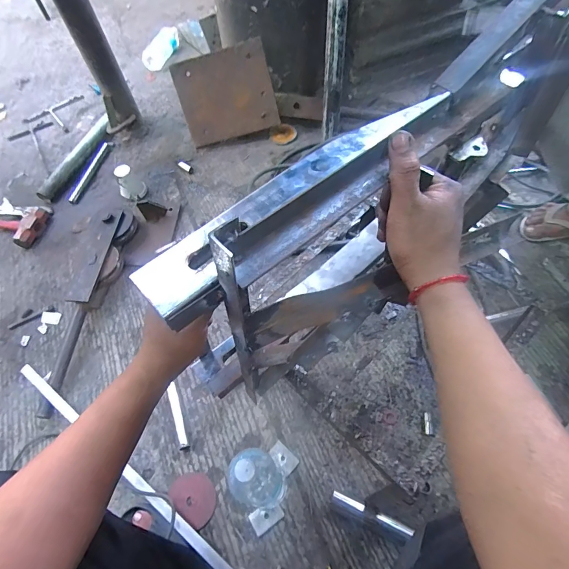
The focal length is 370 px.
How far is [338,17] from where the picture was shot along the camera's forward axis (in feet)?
2.881

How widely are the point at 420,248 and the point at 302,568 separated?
0.657 meters

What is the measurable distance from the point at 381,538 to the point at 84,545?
1.844ft

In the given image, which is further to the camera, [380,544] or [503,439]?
[380,544]

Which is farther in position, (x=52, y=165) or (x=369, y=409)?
(x=52, y=165)

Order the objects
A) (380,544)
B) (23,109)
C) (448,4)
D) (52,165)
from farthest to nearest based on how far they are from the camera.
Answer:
(23,109) → (52,165) → (448,4) → (380,544)

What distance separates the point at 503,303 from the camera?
2.914 feet

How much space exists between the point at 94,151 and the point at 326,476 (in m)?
1.242

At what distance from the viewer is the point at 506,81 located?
402 millimetres

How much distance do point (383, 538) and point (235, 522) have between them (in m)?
0.280

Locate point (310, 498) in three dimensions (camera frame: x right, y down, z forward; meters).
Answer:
(0.051, 0.417, 0.720)

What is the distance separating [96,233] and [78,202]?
0.284 m

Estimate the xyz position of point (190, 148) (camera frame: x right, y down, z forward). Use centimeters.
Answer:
(-32.4, -46.7, 126.7)

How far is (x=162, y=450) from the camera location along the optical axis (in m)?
0.794

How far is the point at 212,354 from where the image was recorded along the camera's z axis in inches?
20.12

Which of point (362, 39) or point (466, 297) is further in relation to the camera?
point (362, 39)

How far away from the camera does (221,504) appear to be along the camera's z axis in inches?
28.82

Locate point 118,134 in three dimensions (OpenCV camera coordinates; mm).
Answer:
(-580, -523, 1285)

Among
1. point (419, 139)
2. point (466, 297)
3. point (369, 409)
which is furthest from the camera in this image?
point (369, 409)

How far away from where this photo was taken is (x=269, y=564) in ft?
2.220

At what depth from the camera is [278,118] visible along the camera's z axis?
1.214m

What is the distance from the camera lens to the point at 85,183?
48.70 inches

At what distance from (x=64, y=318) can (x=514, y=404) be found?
1030mm
